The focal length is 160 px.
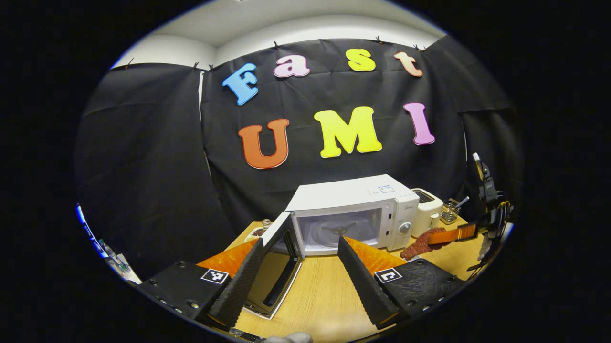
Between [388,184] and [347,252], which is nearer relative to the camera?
[347,252]

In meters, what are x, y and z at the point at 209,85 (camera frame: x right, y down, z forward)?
(-0.656, -0.701, 0.732)

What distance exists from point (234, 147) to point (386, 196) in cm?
80.8

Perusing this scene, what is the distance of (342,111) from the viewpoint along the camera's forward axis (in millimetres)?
756

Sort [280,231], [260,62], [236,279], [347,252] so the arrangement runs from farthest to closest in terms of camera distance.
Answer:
[260,62]
[280,231]
[347,252]
[236,279]

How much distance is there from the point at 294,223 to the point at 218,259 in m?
0.343

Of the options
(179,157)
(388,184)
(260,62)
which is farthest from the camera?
(260,62)

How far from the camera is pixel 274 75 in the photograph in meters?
0.736

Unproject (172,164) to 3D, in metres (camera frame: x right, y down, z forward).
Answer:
(-0.709, -0.059, 0.597)

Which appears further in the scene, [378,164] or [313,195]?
[378,164]

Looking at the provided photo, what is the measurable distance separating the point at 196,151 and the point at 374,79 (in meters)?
1.171

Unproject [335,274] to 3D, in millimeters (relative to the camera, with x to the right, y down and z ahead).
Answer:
(99, 353, 368)

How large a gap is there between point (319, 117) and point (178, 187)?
0.896 m

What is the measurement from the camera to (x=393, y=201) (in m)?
0.363

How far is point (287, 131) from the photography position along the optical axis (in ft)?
2.616

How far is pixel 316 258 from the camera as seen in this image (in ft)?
1.513

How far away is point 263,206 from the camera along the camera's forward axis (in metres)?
0.848

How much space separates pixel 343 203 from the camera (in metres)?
0.400

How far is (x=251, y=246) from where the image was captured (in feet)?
0.395

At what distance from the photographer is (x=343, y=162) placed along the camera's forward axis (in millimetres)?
800

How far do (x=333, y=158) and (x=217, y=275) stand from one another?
31.01 inches

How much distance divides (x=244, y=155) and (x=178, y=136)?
1.439ft
